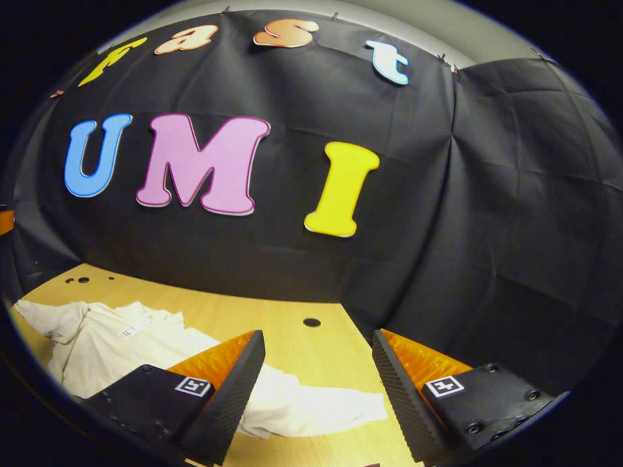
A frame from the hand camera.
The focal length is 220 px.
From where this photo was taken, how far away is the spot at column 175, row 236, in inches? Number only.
24.1
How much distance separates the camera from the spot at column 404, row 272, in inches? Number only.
29.8
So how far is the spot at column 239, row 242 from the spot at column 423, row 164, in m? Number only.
0.718
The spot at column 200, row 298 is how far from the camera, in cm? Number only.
64.4
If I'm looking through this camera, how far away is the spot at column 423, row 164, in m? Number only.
0.700
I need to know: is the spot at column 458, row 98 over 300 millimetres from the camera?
yes
